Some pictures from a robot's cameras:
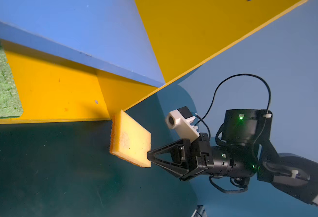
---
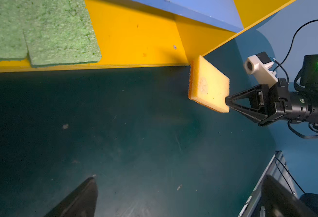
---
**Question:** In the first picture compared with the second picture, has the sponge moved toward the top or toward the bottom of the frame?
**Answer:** Toward the bottom

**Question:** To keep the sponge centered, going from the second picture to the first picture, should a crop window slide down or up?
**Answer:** Down

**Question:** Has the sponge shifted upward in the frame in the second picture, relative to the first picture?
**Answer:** Yes

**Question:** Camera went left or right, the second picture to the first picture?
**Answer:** Right

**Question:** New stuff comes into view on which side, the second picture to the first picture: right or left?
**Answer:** Right

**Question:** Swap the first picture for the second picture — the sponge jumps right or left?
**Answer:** Right

